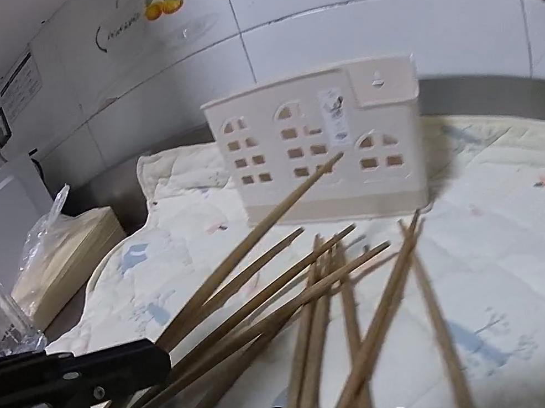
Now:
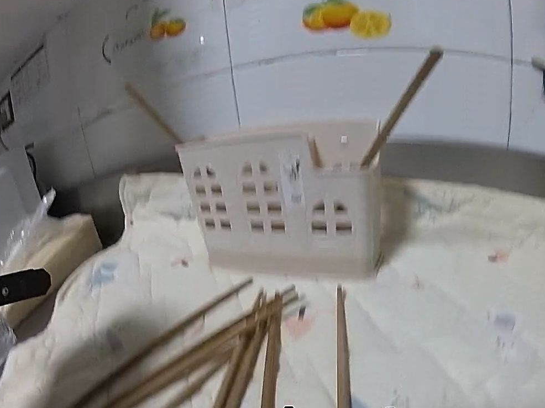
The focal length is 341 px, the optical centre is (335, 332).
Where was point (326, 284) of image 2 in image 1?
[382, 221]
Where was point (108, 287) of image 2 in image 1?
[141, 267]
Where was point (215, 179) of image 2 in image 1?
[249, 131]
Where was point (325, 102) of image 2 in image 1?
[344, 52]
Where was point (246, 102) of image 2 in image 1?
[261, 63]
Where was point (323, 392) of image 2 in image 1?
[412, 322]
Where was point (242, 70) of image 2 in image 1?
[252, 32]
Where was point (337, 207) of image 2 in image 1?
[386, 139]
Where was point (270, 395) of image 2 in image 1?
[354, 332]
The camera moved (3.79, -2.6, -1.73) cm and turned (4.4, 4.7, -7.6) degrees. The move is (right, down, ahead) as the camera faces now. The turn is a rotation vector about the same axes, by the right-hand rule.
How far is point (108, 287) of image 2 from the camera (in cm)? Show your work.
In image 1: (141, 267)
Lens distortion: too large to triangulate
Estimated depth ≈ 35.4 cm
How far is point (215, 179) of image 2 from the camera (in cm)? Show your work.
In image 1: (249, 131)
Lens distortion: too large to triangulate
Estimated depth ≈ 28.2 cm
